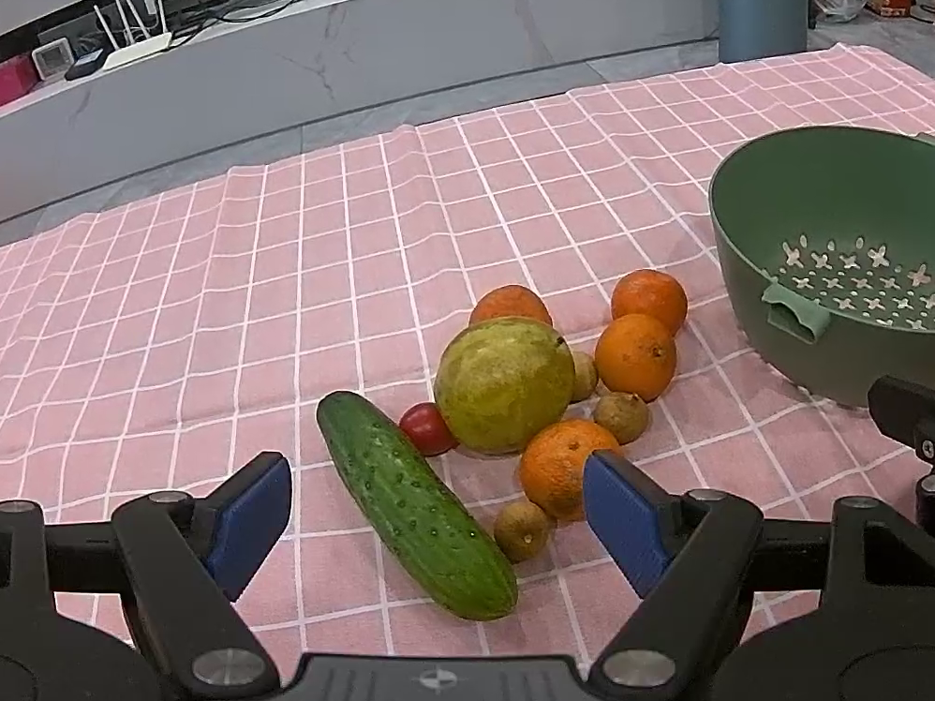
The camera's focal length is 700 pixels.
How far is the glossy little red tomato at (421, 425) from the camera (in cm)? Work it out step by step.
Actual size ≈ 2.8 cm
Edge pixels: (412, 407), (439, 456)
Size in the image = √((439 - 412)² + (456 - 407)²) = 56 px
Depth = focal length × actual size / size in the image = 700 × 2.8 / 56 = 35.0 cm
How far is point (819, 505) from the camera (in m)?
0.279
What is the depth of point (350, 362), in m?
0.427
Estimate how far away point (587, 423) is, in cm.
30.7
